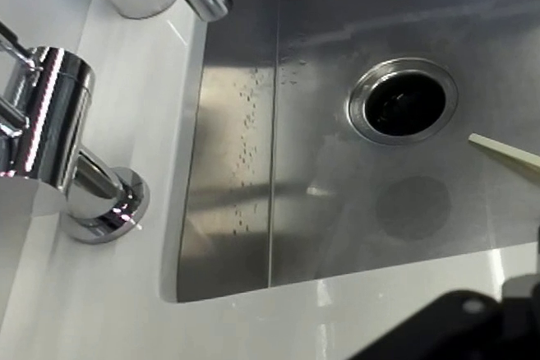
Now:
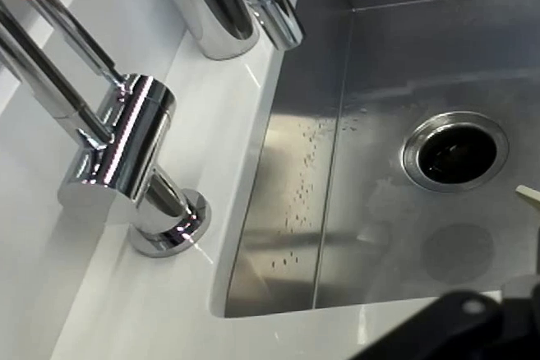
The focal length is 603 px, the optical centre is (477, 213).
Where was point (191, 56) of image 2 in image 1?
[104, 15]
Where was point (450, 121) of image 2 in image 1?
[394, 68]
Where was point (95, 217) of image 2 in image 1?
[19, 210]
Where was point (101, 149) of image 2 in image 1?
[16, 136]
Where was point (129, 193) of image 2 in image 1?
[54, 182]
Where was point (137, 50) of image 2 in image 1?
[41, 15]
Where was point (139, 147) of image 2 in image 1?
[59, 130]
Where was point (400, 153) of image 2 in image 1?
[345, 106]
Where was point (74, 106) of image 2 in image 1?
out of view
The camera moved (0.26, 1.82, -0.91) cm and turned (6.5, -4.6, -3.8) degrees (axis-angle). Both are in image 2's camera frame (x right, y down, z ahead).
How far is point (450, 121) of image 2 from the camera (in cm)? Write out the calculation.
Same point in image 1: (394, 68)
Lens distortion: small
With the camera's turn undone = (394, 68) rotated by (-6.5, 4.6, 3.8) degrees = (451, 136)
Disparity in y = 136 - 121 = 15 px
Pixels from centre = 136 - 213 = -77 px
Depth = (focal length * move down - pixels from centre * move ahead) / disparity = (603 * 1.82 - (-77) * (-0.91)) / 15 = (1097.46 - 70.07) / 15 = 1027.39 / 15 = 68.5 cm
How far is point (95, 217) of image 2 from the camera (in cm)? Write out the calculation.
Same point in image 1: (19, 210)
Lens distortion: small
With the camera's turn undone = (19, 210) rotated by (-6.5, 4.6, 3.8) degrees = (89, 250)
Disparity in y = 250 - 217 = 33 px
Pixels from centre = 250 - 213 = 37 px
Depth = (focal length * move down - pixels from centre * move ahead) / disparity = (603 * 1.82 - 37 * (-0.91)) / 33 = (1097.46 - (-33.67)) / 33 = 1131.13 / 33 = 34.3 cm
